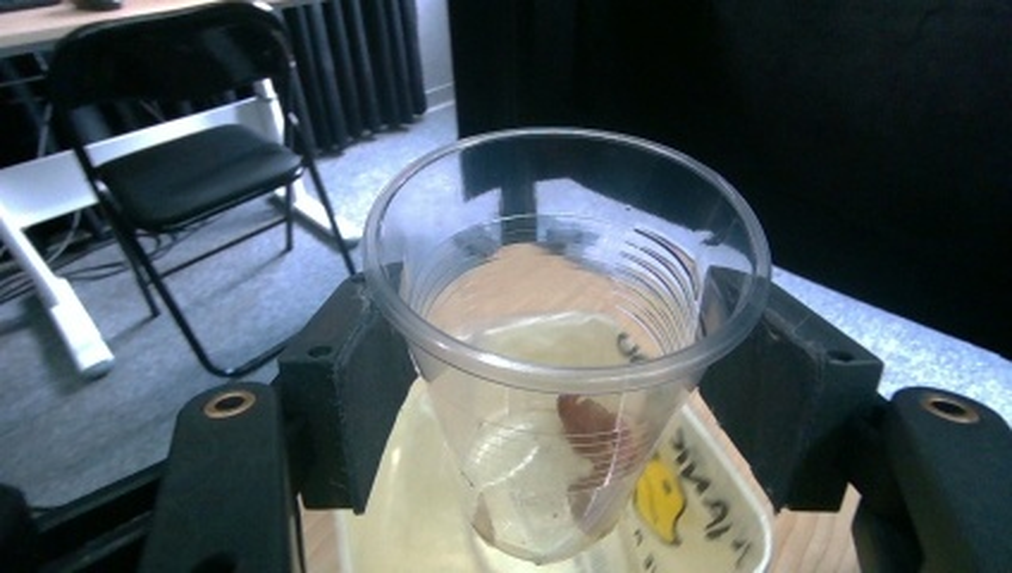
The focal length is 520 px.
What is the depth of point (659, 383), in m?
0.070
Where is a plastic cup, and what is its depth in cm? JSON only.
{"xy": [566, 254], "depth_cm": 13.3}
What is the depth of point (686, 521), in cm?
24.5
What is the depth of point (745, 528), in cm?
20.4
